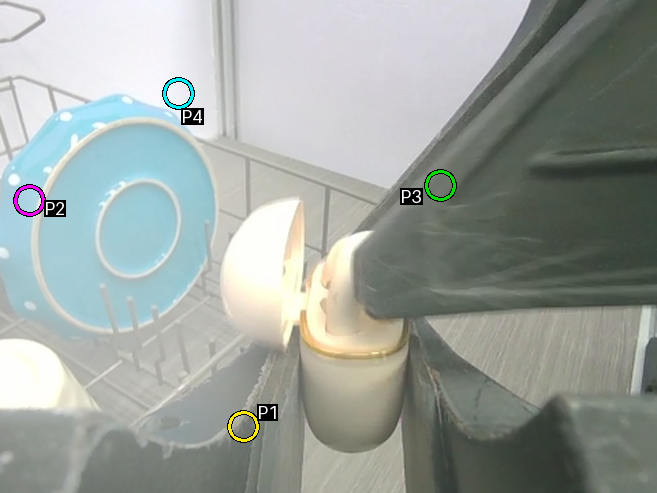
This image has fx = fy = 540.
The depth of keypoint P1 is 7 cm.
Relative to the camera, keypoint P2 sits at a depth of 35 cm.
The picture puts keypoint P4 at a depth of 88 cm.
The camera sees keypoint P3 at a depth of 8 cm.
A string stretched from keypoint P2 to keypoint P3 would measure 34 cm.
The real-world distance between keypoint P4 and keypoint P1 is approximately 88 cm.
